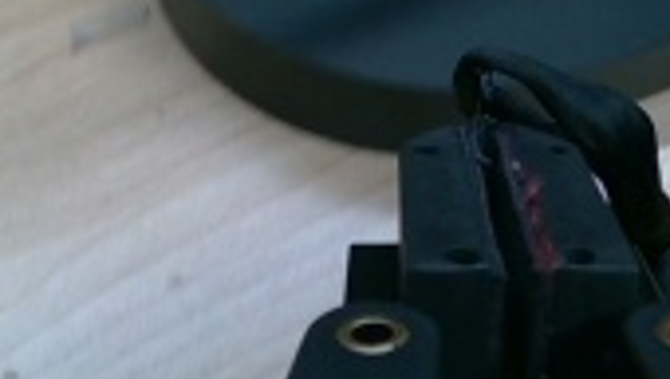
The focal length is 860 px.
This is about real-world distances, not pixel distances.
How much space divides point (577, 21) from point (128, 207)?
0.129m

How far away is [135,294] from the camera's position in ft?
0.634

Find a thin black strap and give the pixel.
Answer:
(585,128)

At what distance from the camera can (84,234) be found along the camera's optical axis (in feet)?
0.655

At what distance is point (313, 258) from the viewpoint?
19.9cm

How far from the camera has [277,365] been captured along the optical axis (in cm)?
18.6

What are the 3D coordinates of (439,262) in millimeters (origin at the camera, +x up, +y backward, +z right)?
(-7, -78, 10)

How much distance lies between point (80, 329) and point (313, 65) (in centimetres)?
7.6

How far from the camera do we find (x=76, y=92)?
0.218m

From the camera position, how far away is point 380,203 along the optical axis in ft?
0.675

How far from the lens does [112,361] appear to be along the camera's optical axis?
0.186 metres

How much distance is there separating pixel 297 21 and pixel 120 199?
0.217 feet

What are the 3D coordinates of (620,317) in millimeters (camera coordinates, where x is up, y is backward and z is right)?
(-12, -76, 26)

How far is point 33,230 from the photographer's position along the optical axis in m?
0.200
